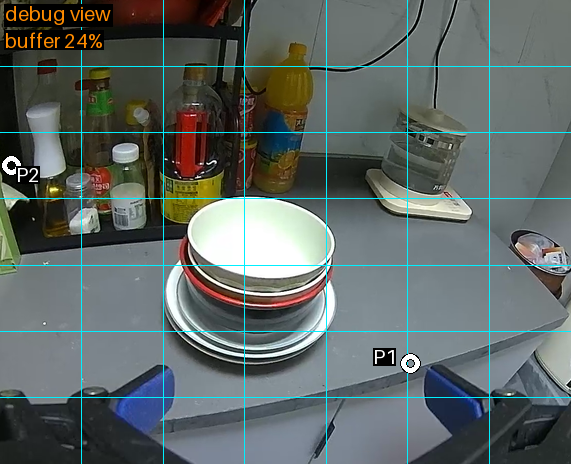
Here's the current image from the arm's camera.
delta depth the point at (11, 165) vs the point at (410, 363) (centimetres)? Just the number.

10.0

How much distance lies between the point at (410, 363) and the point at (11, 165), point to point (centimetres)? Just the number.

72.6

